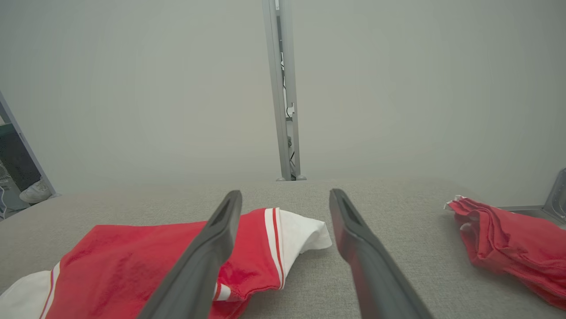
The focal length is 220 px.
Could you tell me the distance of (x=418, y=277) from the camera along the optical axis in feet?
0.783

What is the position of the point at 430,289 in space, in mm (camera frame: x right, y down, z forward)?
(155, 118, 225)

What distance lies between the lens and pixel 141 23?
0.610 meters

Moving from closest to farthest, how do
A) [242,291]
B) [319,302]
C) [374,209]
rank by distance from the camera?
[242,291]
[319,302]
[374,209]

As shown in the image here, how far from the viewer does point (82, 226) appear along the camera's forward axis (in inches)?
15.26

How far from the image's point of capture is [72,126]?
751 mm

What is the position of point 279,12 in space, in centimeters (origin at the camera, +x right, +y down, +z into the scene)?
(-1.1, -46.0, 60.0)

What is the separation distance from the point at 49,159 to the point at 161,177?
45.2cm

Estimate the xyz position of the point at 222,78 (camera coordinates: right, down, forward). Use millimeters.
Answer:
(-186, -304, 670)

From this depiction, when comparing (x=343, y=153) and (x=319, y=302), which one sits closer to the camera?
(x=319, y=302)

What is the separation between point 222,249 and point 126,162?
3.028ft

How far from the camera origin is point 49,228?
0.392 metres

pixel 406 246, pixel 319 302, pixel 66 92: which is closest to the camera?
pixel 319 302

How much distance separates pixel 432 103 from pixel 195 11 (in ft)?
2.432

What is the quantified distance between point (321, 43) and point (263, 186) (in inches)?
17.74

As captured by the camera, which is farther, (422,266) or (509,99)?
(509,99)

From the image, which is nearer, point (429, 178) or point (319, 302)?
point (319, 302)

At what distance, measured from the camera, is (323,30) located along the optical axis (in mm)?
602

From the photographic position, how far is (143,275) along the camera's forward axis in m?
0.219

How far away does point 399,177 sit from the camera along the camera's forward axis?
1.596 ft

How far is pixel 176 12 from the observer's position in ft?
1.959

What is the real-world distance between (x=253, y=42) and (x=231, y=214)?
2.208 ft

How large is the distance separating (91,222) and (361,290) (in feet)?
1.654
